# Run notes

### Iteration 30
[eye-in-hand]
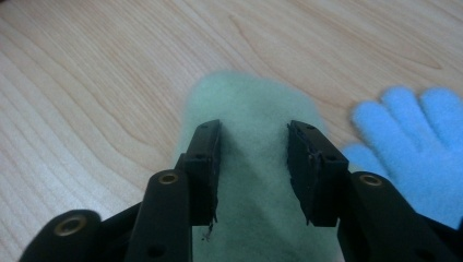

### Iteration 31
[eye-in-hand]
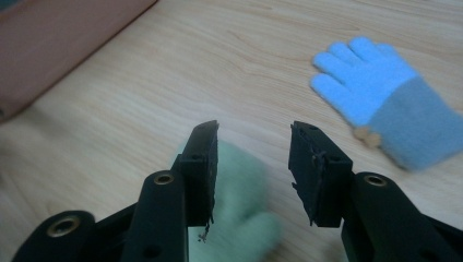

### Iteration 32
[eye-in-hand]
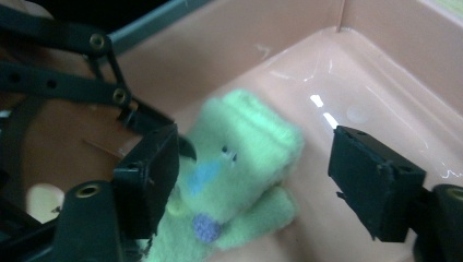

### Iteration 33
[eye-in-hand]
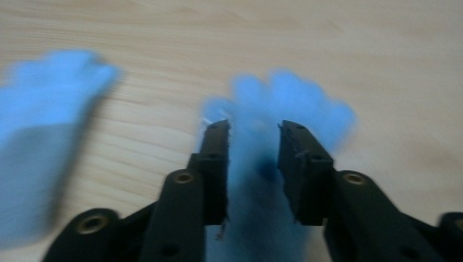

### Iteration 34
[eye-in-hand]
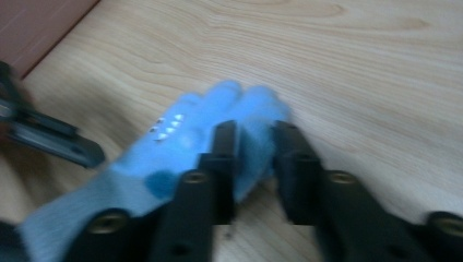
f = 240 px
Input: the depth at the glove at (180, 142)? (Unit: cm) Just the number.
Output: 12.0
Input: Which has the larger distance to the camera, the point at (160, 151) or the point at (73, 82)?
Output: point at (73, 82)
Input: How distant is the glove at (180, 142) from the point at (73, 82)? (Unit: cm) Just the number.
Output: 16.4
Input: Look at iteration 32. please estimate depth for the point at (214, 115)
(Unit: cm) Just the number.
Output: 15.4
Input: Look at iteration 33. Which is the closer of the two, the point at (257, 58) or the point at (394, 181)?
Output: point at (394, 181)
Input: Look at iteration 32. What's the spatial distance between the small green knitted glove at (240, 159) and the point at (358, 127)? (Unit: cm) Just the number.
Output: 9.8
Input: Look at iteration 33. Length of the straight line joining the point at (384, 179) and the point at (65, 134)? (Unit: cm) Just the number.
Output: 18.2
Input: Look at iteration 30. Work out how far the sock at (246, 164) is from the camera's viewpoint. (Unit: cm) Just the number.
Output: 9.1
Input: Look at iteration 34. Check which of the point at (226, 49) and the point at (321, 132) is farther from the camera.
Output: point at (226, 49)
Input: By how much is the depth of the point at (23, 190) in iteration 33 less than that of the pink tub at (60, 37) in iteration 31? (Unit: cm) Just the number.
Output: 9.9
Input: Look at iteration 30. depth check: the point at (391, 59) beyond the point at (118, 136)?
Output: Yes
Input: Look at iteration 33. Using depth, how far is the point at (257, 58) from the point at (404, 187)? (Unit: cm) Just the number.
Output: 12.2
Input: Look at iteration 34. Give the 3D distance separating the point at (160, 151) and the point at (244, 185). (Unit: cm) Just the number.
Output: 5.2
